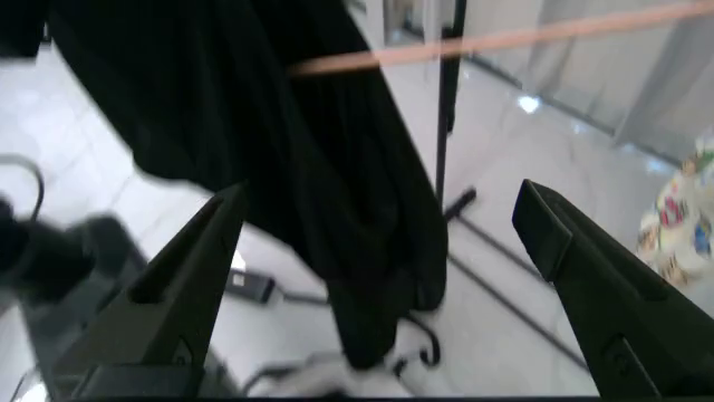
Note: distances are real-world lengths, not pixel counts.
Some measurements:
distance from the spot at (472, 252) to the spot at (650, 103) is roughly 81.3 centimetres
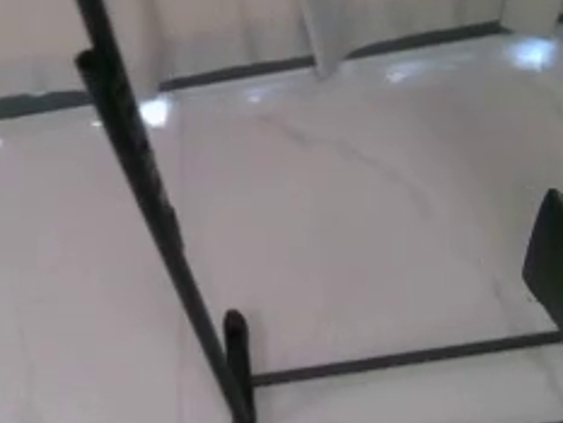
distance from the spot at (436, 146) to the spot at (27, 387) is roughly 86.0 centimetres
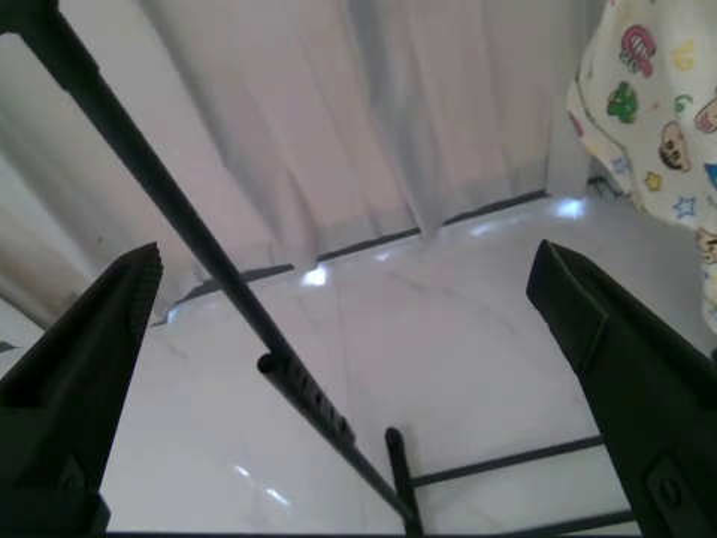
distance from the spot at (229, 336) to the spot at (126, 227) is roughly 45.1 centimetres
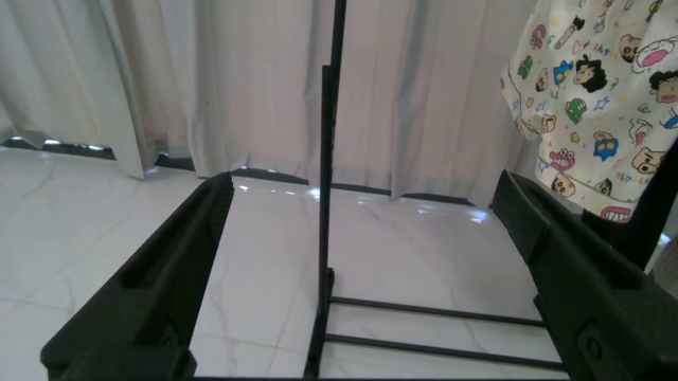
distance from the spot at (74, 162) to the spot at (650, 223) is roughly 231.3 centimetres
